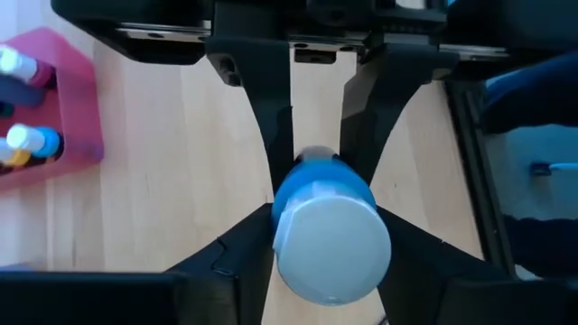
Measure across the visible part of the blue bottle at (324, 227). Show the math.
Real size ≈ 2.6 cm
Edge pixels: (274, 249), (375, 206)
Size in the image = √((375 - 274)² + (249 - 206)²) = 110 px
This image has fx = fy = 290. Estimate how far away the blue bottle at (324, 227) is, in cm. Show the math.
Depth = focal length · real size / size in the image = 290 · 2.6 / 110 = 6.9 cm
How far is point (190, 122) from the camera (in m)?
0.40
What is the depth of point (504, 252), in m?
0.31
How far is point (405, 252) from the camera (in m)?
0.07
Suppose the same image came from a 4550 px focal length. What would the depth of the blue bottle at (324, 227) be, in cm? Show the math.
Depth = focal length · real size / size in the image = 4550 · 2.6 / 110 = 107.5 cm
